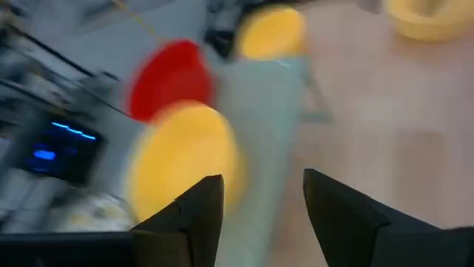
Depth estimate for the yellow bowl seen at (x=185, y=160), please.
0.246 m
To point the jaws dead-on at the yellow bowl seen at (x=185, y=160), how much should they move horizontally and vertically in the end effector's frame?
left 0.065 m, down 0.052 m
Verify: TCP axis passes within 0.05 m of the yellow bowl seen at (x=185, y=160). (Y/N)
N
